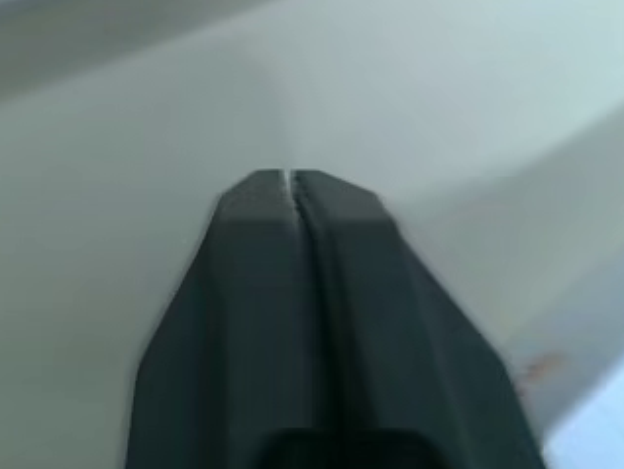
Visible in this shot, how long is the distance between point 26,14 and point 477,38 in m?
0.079

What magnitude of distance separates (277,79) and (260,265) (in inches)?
2.01

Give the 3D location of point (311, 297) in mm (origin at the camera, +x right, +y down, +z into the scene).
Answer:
(0, 6, 72)

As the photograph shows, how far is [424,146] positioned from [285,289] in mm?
64

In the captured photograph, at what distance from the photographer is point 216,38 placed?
11.2cm

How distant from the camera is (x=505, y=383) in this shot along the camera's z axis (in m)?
0.069

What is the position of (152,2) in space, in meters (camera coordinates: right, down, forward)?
(-0.023, -0.033, 0.107)

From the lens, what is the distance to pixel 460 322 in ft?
0.236

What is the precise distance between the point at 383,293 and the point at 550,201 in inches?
2.93

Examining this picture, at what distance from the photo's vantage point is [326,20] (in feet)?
0.402

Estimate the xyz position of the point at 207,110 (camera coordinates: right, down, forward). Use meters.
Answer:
(-0.015, -0.018, 0.110)

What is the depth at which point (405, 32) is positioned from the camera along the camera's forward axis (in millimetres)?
130

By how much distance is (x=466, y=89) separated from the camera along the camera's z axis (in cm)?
13.4

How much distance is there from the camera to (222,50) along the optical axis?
11.2 cm

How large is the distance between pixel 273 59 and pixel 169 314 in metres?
0.057

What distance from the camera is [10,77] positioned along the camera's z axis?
0.314 feet

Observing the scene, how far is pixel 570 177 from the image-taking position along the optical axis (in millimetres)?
140
